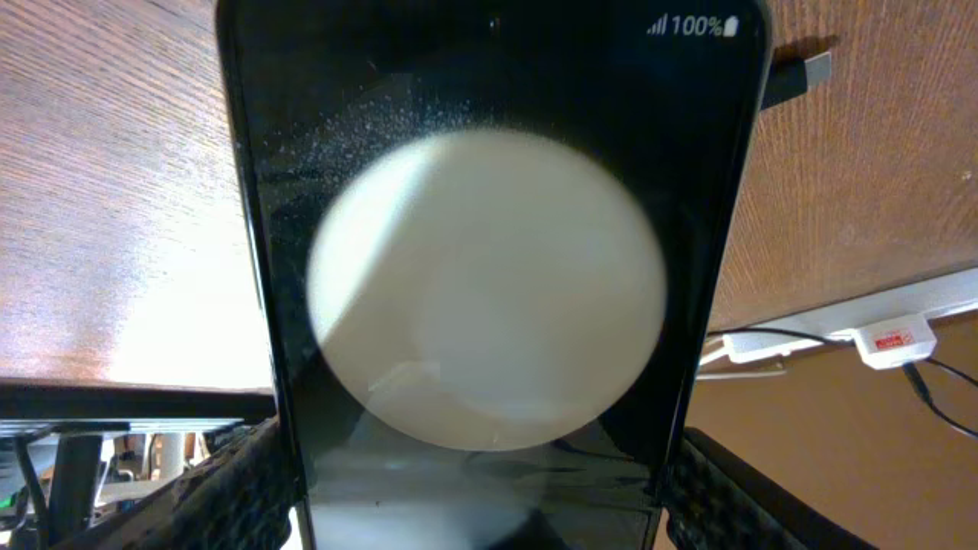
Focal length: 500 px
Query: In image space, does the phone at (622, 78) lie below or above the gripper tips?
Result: Above.
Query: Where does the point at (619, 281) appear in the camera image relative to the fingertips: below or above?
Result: Above.
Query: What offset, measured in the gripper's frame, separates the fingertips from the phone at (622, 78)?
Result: Right by 0.7 inches / up by 2.6 inches / back by 0.3 inches.
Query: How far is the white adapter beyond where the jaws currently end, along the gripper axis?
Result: 10.4 inches.
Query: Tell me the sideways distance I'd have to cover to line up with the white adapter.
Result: Right by 13.0 inches.
